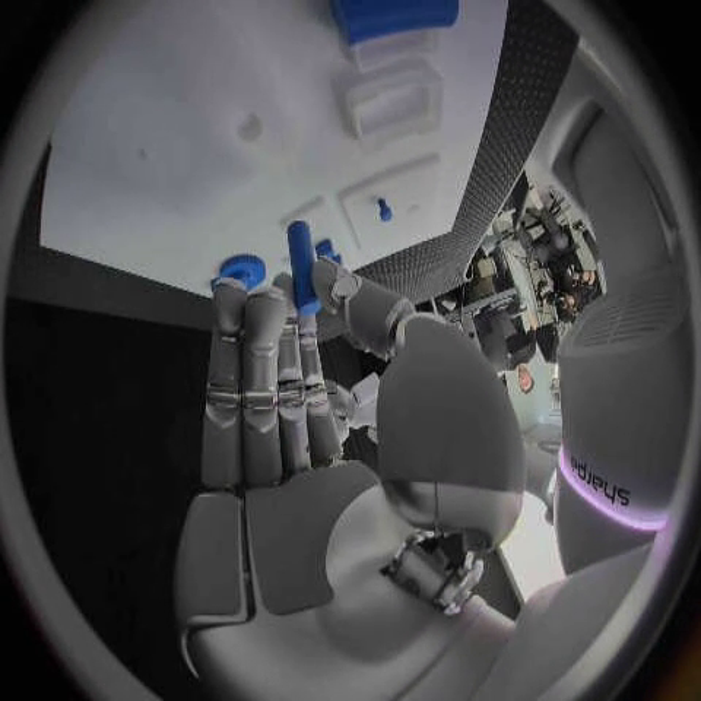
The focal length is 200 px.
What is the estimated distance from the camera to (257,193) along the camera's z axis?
14.3 cm

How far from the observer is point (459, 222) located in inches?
10.80

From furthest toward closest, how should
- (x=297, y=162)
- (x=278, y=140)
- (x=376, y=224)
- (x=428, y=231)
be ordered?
1. (x=428, y=231)
2. (x=376, y=224)
3. (x=297, y=162)
4. (x=278, y=140)

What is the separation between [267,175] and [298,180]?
0.03 m

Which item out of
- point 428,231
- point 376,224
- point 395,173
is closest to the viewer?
point 395,173

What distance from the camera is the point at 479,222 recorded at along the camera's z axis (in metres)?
0.28

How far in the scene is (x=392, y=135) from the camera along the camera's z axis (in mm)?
125

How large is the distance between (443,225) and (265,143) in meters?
0.27

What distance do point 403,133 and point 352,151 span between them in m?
0.05

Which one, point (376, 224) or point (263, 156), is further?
point (376, 224)

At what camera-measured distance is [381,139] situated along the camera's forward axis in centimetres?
12.8

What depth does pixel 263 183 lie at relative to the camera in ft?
0.45

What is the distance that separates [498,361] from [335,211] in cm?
140.8

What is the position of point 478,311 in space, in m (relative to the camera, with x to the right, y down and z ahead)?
(0.918, -0.208, 1.163)

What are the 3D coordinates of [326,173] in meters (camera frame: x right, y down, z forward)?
(-0.017, -0.127, 0.149)

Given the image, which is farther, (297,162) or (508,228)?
(508,228)

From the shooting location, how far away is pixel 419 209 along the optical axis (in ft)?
0.72

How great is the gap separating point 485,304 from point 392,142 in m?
1.32

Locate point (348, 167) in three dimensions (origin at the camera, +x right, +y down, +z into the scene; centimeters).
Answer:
(0.3, -13.2, 14.8)

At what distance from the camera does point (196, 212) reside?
0.420ft

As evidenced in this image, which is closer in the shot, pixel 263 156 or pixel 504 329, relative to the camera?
pixel 263 156

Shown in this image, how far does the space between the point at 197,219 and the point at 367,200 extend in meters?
0.17

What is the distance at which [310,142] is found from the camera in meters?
0.12
